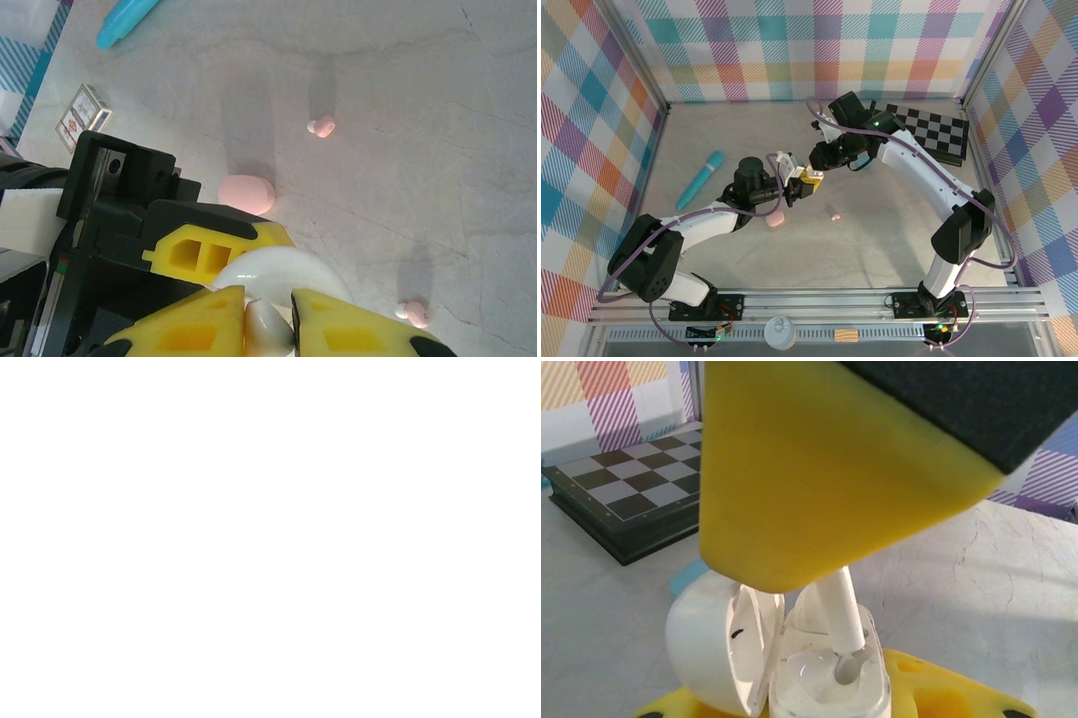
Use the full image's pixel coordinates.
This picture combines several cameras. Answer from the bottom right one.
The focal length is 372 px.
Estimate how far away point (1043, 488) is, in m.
0.638
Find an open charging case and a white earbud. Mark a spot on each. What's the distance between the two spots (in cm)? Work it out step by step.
Open charging case: pixel (829, 697), depth ≈ 5.9 cm
White earbud: pixel (848, 630), depth ≈ 6.9 cm
Offset across the image ≈ 0.9 cm
Depth offset = 6.9 - 5.9 = 1.0 cm
Total distance = √(offset across the image² + depth offset²) = √(0.9² + 1.0²) = 1.3 cm
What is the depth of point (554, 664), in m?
0.288
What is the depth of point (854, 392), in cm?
3.3
